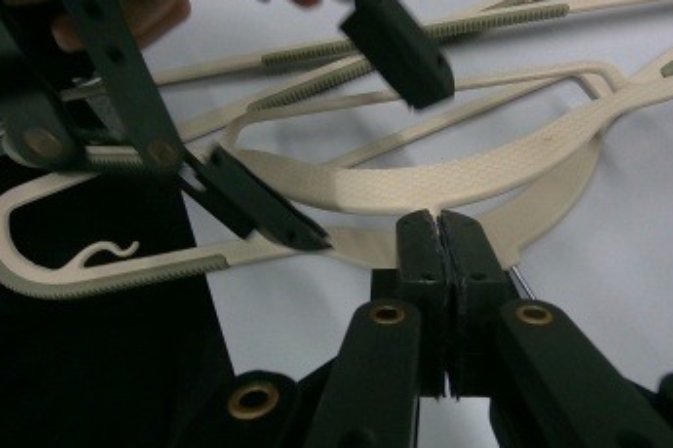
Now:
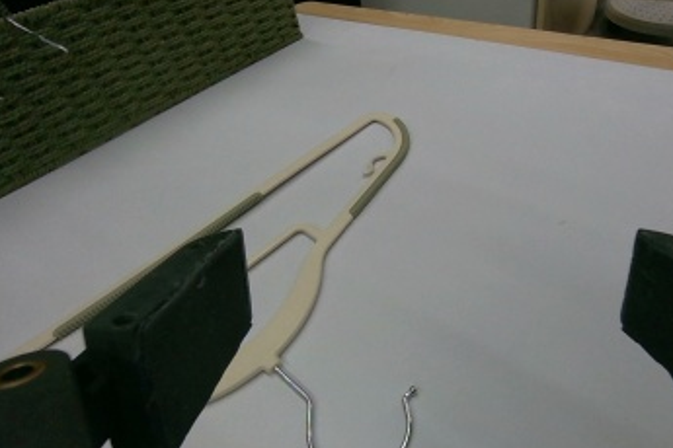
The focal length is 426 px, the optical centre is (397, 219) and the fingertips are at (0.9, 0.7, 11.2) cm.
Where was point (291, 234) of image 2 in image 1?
[564, 76]
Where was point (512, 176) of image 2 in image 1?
out of view
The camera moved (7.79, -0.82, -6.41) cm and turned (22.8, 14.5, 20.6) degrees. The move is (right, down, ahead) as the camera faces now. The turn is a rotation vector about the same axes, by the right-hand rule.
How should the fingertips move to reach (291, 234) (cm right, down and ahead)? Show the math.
In image 1: (564, 76)
Lens distortion: small
With the camera's turn undone = (564, 76) rotated by (-22.8, -14.5, -20.6) degrees = (418, 225)
Parallax in x = 418 - 291 = 127 px
Pixels from centre = 418 - 397 = 21 px
Depth = (focal length * move right - pixels from centre * move ahead) / parallax = (426 * 7.79 - 21 * (-6.41)) / 127 = (3318.54 - (-134.61)) / 127 = 3453.15 / 127 = 27.2 cm
Right of the camera = (x - centre x) * depth / focal length = (291 - 397) * 27.2 / 426 = -6.8 cm
Down from the camera = (y - centre y) * depth / focal length = (234 - 219) * 27.2 / 426 = 1.0 cm
From the fingertips = (right, down, depth) - fingertips = (-6.8, 1.0, 27.2) - (0.9, 0.7, 11.2) = (-7.7, 0.3, 16.0) cm
Between the fingers? no
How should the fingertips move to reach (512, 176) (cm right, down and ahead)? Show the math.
In image 1: out of view, so can't triangulate
Depth: about 29.5 cm
Right of the camera = (x - centre x) * depth / focal length = (512 - 397) * 29.5 / 426 = 8.0 cm
Down from the camera = (y - centre y) * depth / focal length = (176 - 219) * 29.5 / 426 = -3.0 cm
From the fingertips = (right, down, depth) - fingertips = (8.0, -3.0, 29.5) - (0.9, 0.7, 11.2) = (7.1, -3.7, 18.3) cm
Between the fingers? no
